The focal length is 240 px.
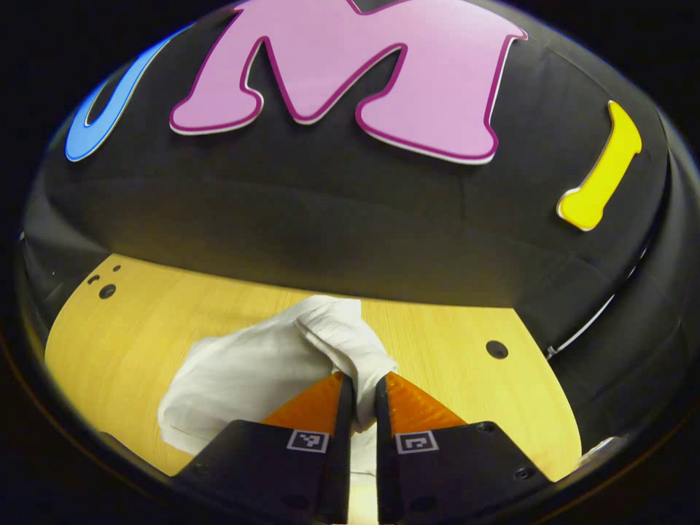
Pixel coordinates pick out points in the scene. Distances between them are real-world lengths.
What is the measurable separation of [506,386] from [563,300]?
1.044 ft

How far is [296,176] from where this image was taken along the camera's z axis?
230mm

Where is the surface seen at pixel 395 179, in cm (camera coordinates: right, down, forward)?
(4.6, -10.0, 22.7)

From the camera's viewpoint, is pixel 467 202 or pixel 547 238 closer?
pixel 467 202

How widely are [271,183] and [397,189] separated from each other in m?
0.139

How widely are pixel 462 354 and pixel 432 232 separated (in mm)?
263

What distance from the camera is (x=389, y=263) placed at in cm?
33.9

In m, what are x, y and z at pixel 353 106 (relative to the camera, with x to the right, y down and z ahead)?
(0.000, -0.158, 0.165)

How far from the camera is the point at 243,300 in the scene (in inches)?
15.96

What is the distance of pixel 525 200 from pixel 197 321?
54.5 centimetres

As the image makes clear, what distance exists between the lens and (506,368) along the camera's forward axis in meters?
0.325

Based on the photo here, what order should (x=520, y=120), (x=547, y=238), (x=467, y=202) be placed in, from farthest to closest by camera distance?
(x=547, y=238) → (x=467, y=202) → (x=520, y=120)

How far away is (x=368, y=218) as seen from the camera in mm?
271

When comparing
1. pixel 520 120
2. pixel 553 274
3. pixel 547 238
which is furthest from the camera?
pixel 553 274

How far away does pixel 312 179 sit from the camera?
9.16 inches

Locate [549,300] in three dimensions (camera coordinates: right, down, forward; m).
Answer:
(0.481, 0.102, 0.407)

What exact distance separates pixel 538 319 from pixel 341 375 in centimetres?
61.7

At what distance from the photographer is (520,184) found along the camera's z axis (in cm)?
21.0

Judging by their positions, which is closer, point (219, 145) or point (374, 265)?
point (219, 145)

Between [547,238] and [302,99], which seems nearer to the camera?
[302,99]

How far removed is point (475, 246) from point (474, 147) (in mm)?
165

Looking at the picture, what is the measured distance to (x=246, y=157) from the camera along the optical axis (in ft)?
0.686

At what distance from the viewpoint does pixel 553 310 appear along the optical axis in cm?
42.6
